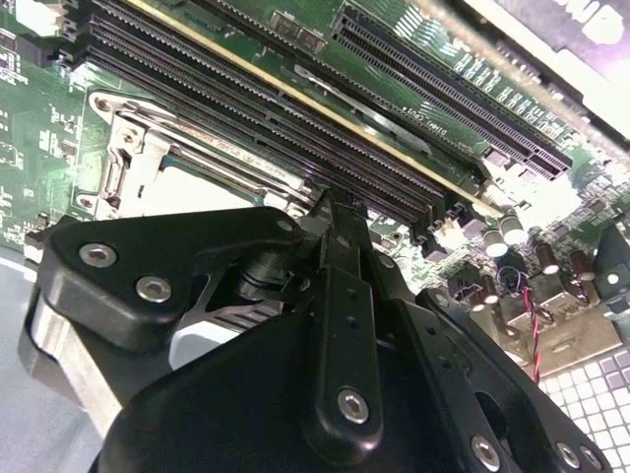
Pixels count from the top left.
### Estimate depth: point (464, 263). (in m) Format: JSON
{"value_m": 0.18}

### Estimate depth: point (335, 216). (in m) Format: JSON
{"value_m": 0.14}

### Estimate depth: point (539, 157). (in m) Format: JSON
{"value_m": 0.13}

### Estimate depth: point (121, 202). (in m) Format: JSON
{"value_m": 0.17}

